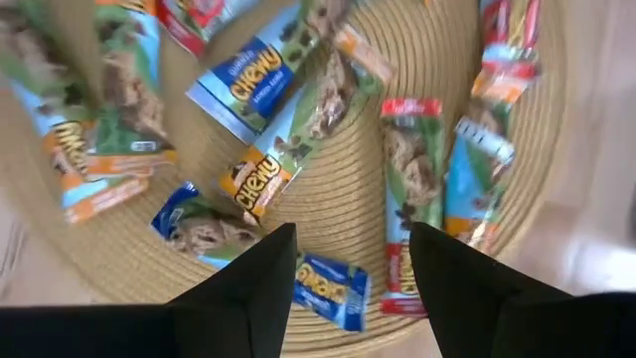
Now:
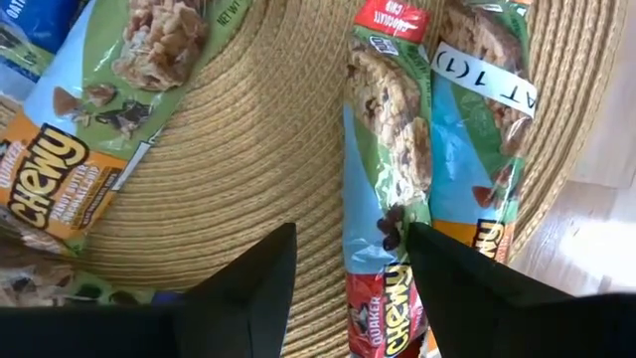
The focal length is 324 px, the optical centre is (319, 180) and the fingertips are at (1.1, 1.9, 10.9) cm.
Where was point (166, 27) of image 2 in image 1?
[330, 109]
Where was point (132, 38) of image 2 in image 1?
[316, 113]
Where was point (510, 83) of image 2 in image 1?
[501, 142]
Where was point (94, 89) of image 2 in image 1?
[290, 137]
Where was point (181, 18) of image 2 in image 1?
[337, 105]
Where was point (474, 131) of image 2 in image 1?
[476, 168]
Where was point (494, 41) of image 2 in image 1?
[491, 119]
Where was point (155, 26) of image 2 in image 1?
[325, 108]
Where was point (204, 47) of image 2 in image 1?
[342, 117]
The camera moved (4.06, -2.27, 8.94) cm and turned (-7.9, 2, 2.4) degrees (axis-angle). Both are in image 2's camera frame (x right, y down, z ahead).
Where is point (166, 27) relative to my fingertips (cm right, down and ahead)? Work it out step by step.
Same point in image 1: (330, 109)
Lens distortion: small
Without the rotation = (330, 109) rotated by (7.9, -2, -2.4) degrees = (315, 60)
Shift in x = 315 − 166 = 149 px
Pixels from centre = 315 − 319 = -4 px
Depth = (focal length × move right − pixels from centre × move ahead) ÷ shift = (324 × 4.06 − (-4) × 8.94) ÷ 149 = (1315.44 − (-35.76)) ÷ 149 = 1351.2 ÷ 149 = 9.1 cm
Right of the camera = (x − centre x) × depth ÷ focal length = (166 − 319) × 9.1 ÷ 324 = -4.3 cm
Down from the camera = (y − centre y) × depth ÷ focal length = (27 − 180) × 9.1 ÷ 324 = -4.3 cm
Offset = (right, down, depth) − fingertips = (-4.3, -4.3, 9.1) − (1.1, 1.9, 10.9) = (-5.4, -6.2, -1.8) cm
Between the fingers? no
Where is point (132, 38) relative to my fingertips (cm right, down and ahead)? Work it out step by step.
Same point in image 1: (316, 113)
Lens distortion: small
Without the rotation = (316, 113) rotated by (7.9, -2, -2.4) degrees = (300, 65)
Shift in x = 300 − 132 = 168 px
Pixels from centre = 300 − 319 = -19 px
Depth = (focal length × move right − pixels from centre × move ahead) ÷ shift = (324 × 4.06 − (-19) × 8.94) ÷ 168 = (1315.44 − (-169.86)) ÷ 168 = 1485.3 ÷ 168 = 8.8 cm
Right of the camera = (x − centre x) × depth ÷ focal length = (132 − 319) × 8.8 ÷ 324 = -5.1 cm
Down from the camera = (y − centre y) × depth ÷ focal length = (38 − 180) × 8.8 ÷ 324 = -3.9 cm
Offset = (right, down, depth) − fingertips = (-5.1, -3.9, 8.8) − (1.1, 1.9, 10.9) = (-6.2, -5.8, -2.1) cm
Between the fingers? no
